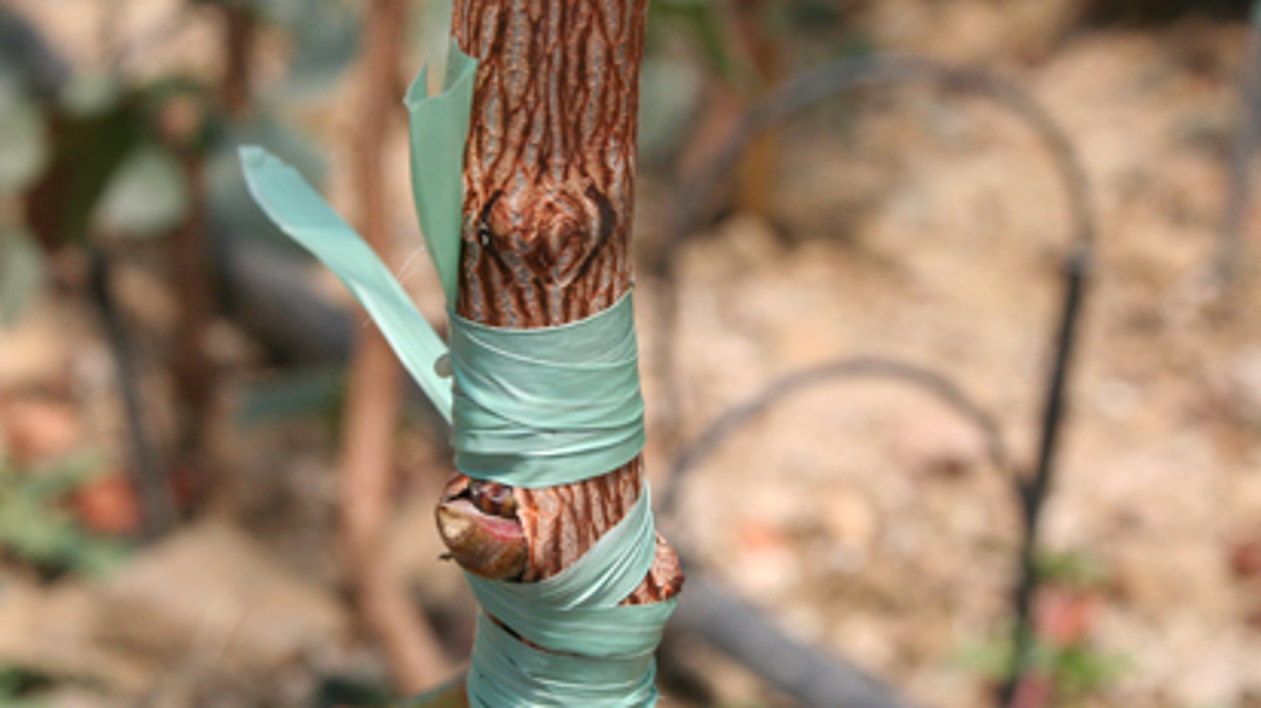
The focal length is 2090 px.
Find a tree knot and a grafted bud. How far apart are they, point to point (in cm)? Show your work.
Tree knot: at (548, 227), depth ≈ 25.4 cm
Grafted bud: at (483, 529), depth ≈ 25.5 cm
Gap in the image plane ≈ 3.8 cm
Depth gap = 25.5 - 25.4 = 0.1 cm
Distance = √(gap in the image plane² + depth gap²) = √(3.8² + 0.1²) = 3.8 cm
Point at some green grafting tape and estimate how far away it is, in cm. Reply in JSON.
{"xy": [511, 444], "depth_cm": 26.0}
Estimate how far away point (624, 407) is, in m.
0.263
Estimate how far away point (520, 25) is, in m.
0.251
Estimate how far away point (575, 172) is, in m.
0.256
